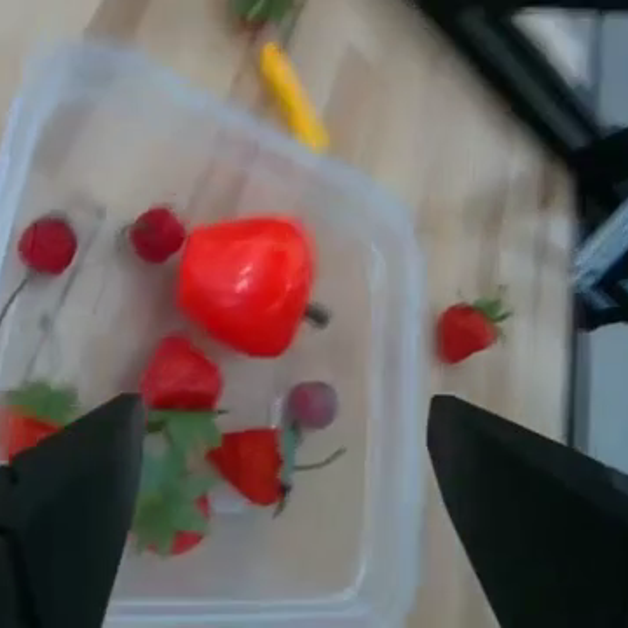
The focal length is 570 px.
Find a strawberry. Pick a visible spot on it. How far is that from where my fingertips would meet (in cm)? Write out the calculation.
Where the fingertips would meet: at (289, 418), depth ≈ 11.0 cm
Strawberry: at (470, 321), depth ≈ 33.2 cm
Forward = object depth − fingertip depth = 33.2 − 11.0 = 22.2 cm
Right of the fingertips ≈ 12.7 cm
Down from the fingertips ≈ -1.8 cm
Distance = √(forward² + right² + down²) = √(22.2² + 12.7² + (-1.8)²) = 25.6 cm
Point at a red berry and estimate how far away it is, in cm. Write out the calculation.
Location: (156, 232)
Edge pixels: (136, 250), (178, 218)
Apparent size = √((178 − 136)² + (250 − 218)²) = 53 px
Actual size ≈ 2.1 cm
Depth = focal length × actual size ÷ apparent size = 570 × 2.1 ÷ 53 = 22.6 cm
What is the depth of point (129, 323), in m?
0.234
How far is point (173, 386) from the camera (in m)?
0.214
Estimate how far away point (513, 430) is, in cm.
8.8
